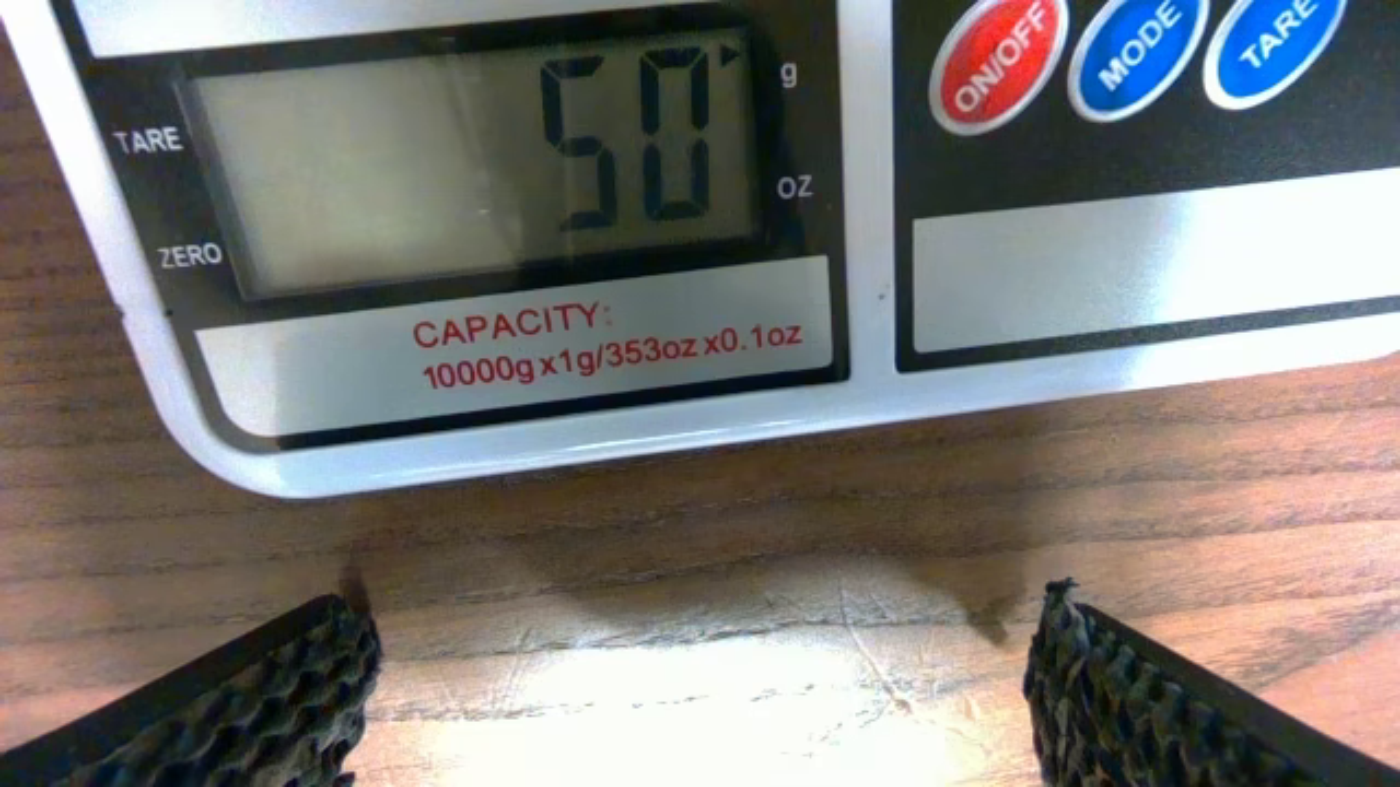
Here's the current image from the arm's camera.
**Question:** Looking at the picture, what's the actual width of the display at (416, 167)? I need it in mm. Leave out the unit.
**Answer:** 20

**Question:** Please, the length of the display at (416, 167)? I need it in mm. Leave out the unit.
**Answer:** 51

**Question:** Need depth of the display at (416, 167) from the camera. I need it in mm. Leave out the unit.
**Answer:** 68

